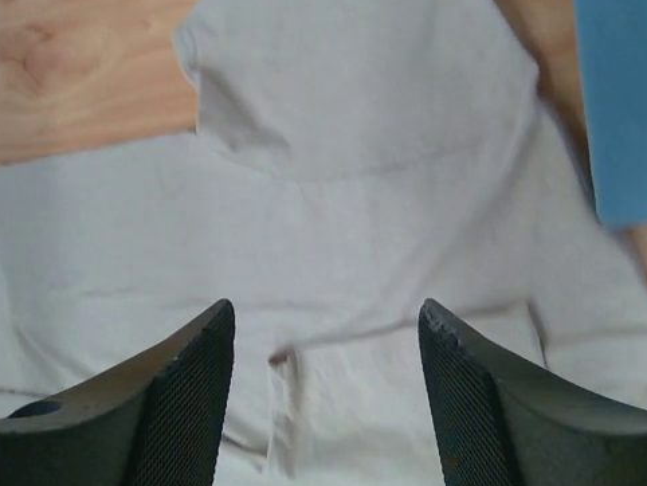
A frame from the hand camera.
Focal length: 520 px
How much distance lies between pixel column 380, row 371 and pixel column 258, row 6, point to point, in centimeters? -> Approx. 23.2 cm
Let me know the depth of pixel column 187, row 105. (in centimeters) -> Approx. 35.3 cm
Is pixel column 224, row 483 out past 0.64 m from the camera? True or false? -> False
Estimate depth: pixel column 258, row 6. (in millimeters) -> Approx. 310 mm
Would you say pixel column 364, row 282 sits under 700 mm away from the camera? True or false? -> True
